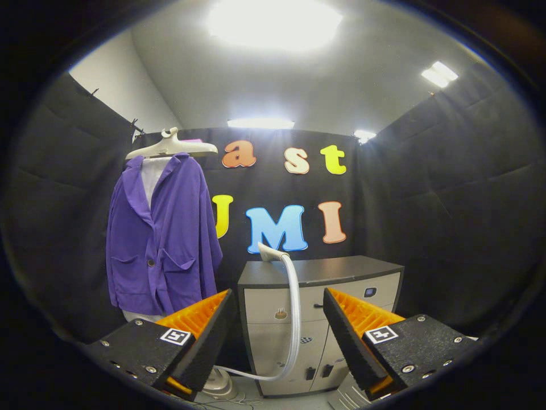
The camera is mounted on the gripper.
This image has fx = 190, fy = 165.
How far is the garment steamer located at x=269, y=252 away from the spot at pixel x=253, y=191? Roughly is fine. Roughly 54 cm
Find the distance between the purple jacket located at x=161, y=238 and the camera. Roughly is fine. Roughly 44 cm
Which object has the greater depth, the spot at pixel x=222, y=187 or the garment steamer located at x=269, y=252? The spot at pixel x=222, y=187
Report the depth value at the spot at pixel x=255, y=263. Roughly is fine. Roughly 73 cm
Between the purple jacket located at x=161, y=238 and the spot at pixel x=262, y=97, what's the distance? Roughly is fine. Roughly 288 cm
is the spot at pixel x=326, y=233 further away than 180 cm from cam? Nope
